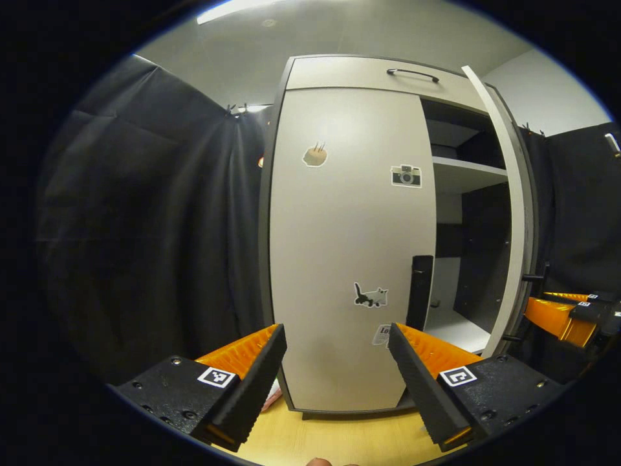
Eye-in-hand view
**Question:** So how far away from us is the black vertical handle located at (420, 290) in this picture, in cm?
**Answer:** 23.2

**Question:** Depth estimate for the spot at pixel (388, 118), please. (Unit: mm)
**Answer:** 268

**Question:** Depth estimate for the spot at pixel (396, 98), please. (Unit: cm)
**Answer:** 26.6

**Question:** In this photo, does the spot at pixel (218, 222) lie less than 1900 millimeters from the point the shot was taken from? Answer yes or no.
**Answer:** Yes.

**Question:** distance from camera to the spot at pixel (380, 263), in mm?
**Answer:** 273

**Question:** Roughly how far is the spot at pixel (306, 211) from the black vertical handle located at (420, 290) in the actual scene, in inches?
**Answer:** 7.7

